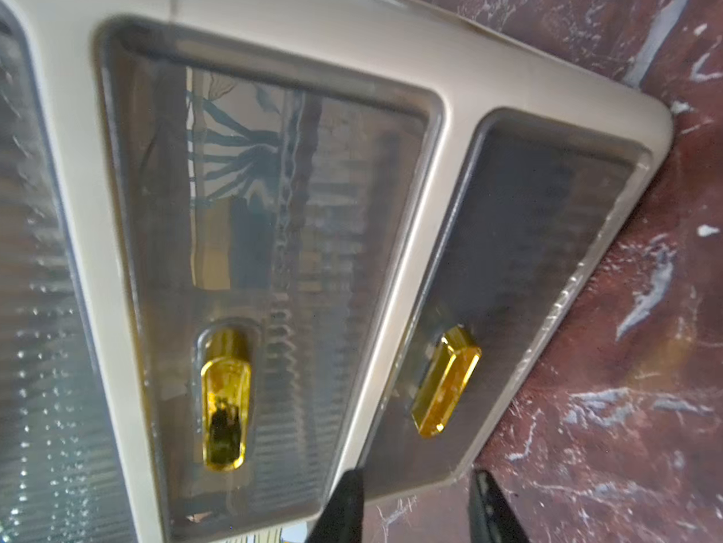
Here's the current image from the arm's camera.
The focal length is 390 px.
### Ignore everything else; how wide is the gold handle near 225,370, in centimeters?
Best guess: 1.3 centimeters.

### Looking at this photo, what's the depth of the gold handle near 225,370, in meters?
The depth is 0.108 meters.

